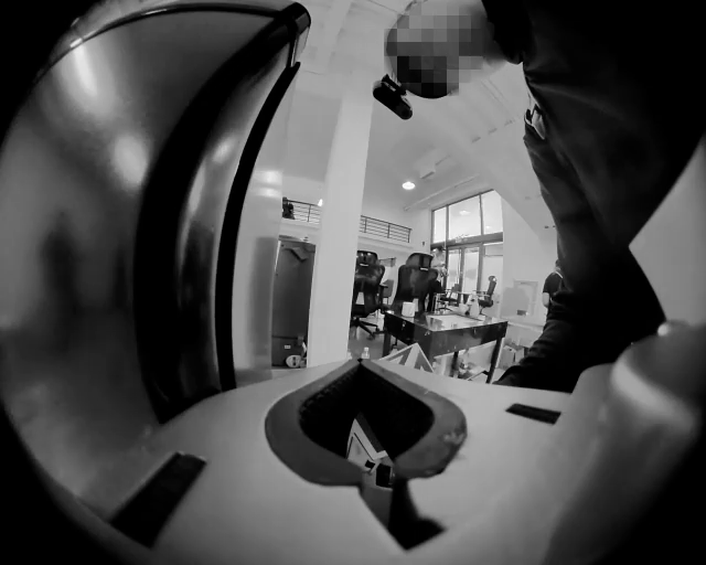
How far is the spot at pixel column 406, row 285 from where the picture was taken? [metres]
1.80 meters
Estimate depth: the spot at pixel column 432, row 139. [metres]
1.47 meters
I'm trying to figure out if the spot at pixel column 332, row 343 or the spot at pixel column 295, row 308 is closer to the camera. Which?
the spot at pixel column 332, row 343
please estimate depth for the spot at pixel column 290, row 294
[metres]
1.26 meters
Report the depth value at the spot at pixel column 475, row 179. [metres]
4.47 meters
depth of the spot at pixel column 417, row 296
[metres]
1.83 meters
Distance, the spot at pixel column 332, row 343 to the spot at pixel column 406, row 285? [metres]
1.15 meters
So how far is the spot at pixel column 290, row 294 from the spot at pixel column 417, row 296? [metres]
1.34 meters
